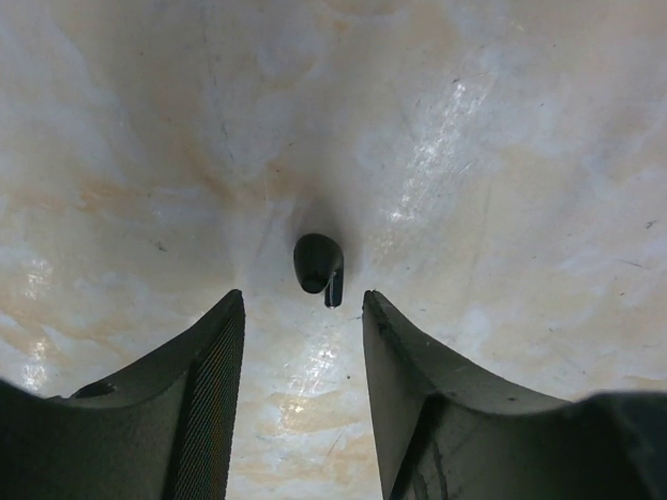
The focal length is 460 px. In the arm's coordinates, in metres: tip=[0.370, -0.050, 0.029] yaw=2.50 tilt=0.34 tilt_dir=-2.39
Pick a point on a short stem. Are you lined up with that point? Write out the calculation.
Short stem: pixel (317, 262)
Where the gripper would land: (301, 280)
Gap right in the image ≈ 0.004 m
Gap up in the image ≈ 0.015 m
Image right, in the arm's axes = (cos(yaw), sin(yaw)) = (cos(2.50), sin(2.50)) = (-0.801, 0.598)
Image up, in the arm's axes = (-sin(yaw), cos(yaw)) = (-0.598, -0.801)
Move = gap right × image right + gap up × image up = 0.004 × (-0.801, 0.598) + 0.015 × (-0.598, -0.801) = (-0.012, -0.010) m
Goal = tip + move = (0.370, -0.050) + (-0.012, -0.010) = (0.358, -0.060) m
Distance to move = √((-0.012)² + (-0.010)²) = 0.016 m
Lined up (within 0.02 m)? 0.016 < 0.02, so yes
